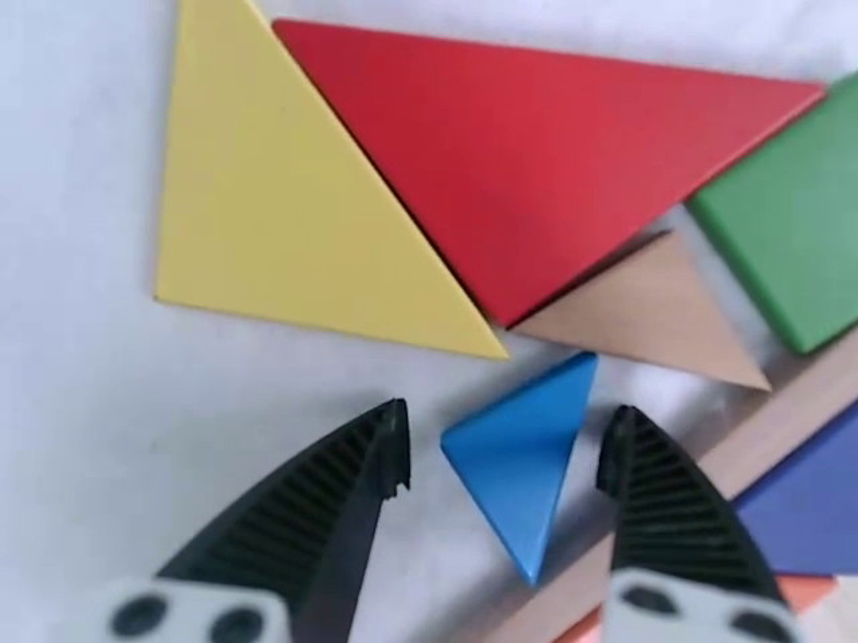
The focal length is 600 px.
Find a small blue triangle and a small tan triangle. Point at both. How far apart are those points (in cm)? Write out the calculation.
Small blue triangle: at (530, 449), depth ≈ 11.2 cm
Small tan triangle: at (644, 315), depth ≈ 10.5 cm
Offset across the image ≈ 3.1 cm
Depth offset = 11.2 − 10.5 = 0.7 cm
Distance = √(offset across the image² + depth offset²) = √(3.1² + 0.7²) = 3.2 cm
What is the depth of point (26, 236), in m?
0.117
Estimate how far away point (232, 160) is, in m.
0.106
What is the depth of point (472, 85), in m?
0.101
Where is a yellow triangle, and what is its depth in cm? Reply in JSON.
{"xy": [270, 201], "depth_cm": 10.7}
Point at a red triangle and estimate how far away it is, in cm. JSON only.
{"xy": [536, 149], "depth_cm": 10.2}
